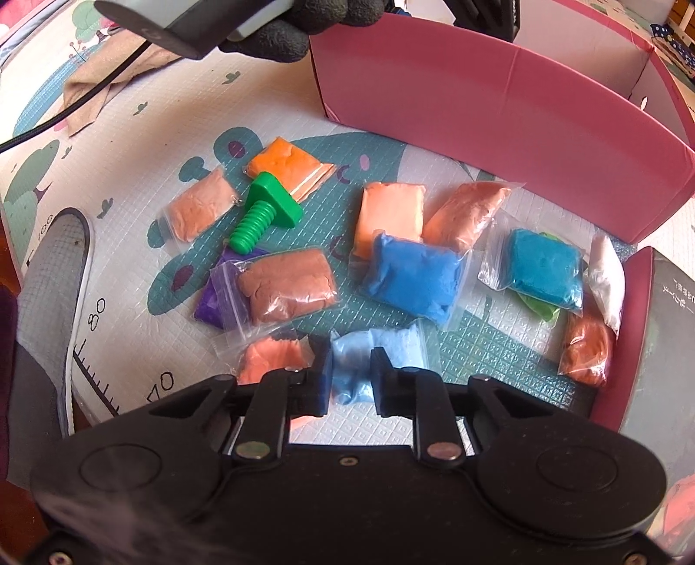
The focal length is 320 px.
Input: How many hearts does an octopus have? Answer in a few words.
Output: Three hearts
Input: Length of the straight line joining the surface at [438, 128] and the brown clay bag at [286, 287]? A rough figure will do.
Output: Taking depth into account, the surface at [438, 128] and the brown clay bag at [286, 287] are 151mm apart.
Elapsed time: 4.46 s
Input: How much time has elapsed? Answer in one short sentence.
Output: The elapsed time is 4.46 seconds.
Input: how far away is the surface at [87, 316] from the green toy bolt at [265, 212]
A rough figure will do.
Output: A string stretched from the green toy bolt at [265, 212] to the surface at [87, 316] would measure 192mm.
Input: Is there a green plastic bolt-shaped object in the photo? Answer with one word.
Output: Yes
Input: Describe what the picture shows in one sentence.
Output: A dark gripper is held over small clear packets of colourful material and a green plastic bolt on a patterned mat, next to an open pink box.
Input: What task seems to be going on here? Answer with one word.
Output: Sorting
